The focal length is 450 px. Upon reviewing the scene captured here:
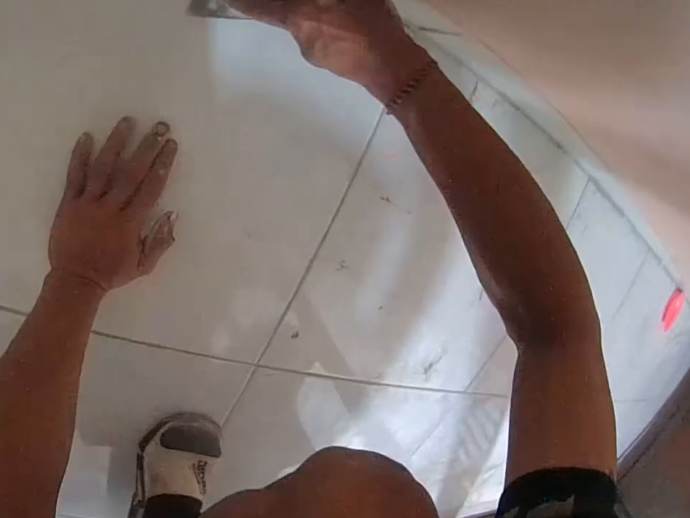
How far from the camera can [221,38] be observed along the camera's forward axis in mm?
332

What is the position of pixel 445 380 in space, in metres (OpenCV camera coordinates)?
(0.169, 0.190, 0.692)

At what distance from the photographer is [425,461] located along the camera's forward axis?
32.23 inches

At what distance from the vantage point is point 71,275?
0.326m

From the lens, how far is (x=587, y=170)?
0.604m

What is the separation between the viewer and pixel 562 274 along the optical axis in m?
0.291

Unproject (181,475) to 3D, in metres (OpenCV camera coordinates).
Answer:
(-0.192, 0.282, 0.500)

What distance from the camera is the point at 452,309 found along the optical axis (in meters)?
0.613

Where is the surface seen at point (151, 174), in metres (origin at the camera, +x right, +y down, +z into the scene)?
(-0.156, -0.070, 0.336)

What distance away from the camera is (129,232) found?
1.111ft

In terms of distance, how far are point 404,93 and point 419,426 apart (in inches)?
23.73

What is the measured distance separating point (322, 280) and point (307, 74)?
0.712 ft

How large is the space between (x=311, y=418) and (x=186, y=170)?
40.1cm

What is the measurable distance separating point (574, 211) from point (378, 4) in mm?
506

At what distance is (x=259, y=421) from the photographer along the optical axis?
0.555 meters

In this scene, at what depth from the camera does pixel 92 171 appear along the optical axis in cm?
31.8
